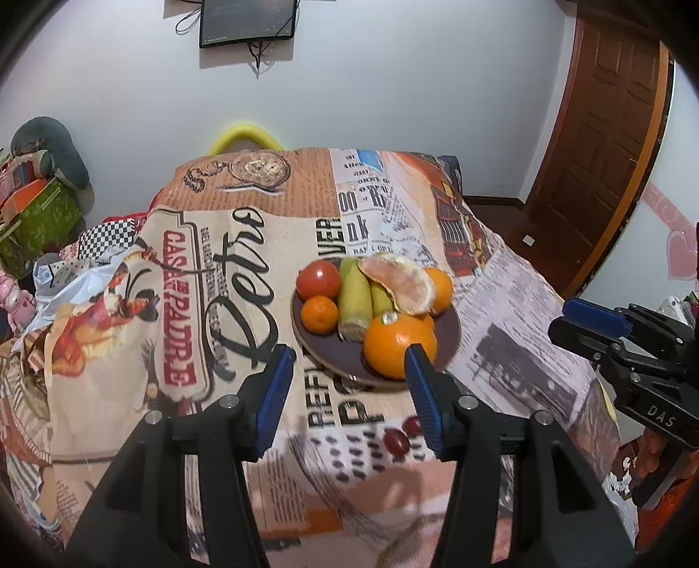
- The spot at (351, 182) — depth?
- ~0.501 meters.
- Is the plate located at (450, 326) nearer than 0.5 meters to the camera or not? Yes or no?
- Yes.
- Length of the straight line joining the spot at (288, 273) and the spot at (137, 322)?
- ~0.205 meters.
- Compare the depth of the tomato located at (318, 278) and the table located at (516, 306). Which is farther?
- The table.
